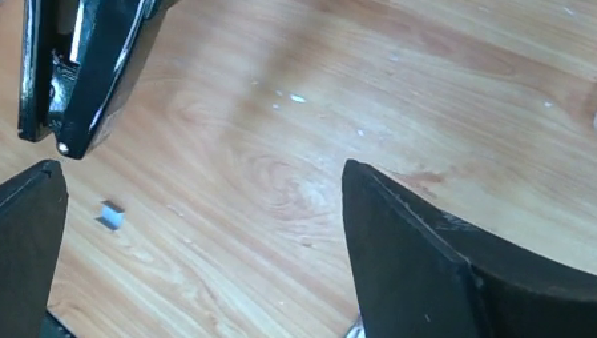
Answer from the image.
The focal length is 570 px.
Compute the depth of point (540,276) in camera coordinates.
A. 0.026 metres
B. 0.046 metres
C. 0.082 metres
C.
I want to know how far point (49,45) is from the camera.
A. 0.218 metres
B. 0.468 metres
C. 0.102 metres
A.
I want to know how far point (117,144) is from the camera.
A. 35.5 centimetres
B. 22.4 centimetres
A.
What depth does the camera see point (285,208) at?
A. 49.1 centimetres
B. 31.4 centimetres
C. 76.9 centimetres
B.
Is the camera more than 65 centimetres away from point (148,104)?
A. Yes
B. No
B.
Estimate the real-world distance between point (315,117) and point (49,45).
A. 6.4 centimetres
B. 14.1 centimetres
B.
